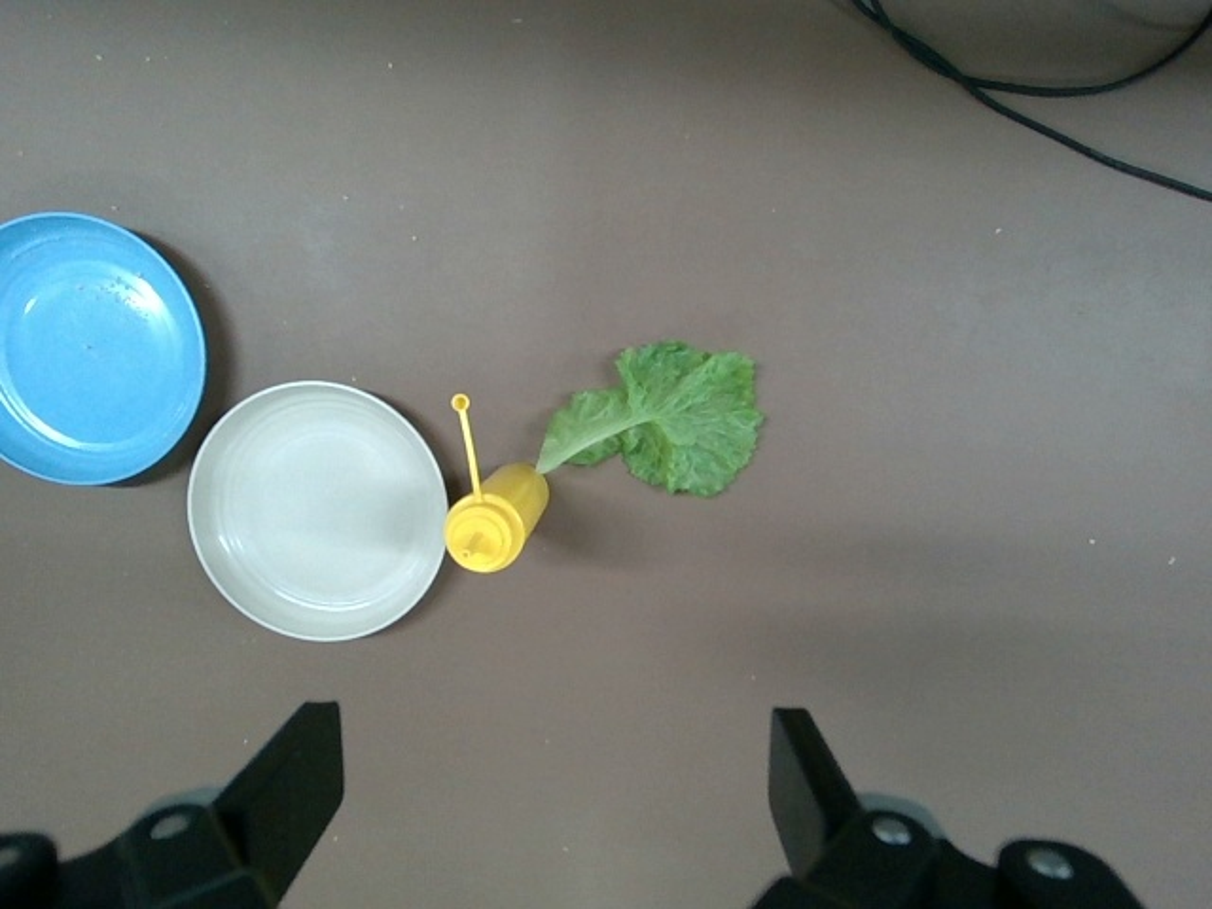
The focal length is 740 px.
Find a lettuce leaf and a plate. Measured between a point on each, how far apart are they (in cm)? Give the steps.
Lettuce leaf: pixel (684, 417), depth ≈ 54.0 cm
Plate: pixel (103, 345), depth ≈ 54.8 cm
Gap across the image ≈ 44.1 cm
Depth gap = 54.8 − 54.0 = 0.8 cm
Straight-line distance = √(gap across the image² + depth gap²) = √(44.1² + 0.8²) = 44.1 cm
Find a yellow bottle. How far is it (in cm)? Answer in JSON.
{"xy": [489, 521], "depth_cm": 41.9}
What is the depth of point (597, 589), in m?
0.578
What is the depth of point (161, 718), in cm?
59.8
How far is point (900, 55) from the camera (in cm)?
52.3
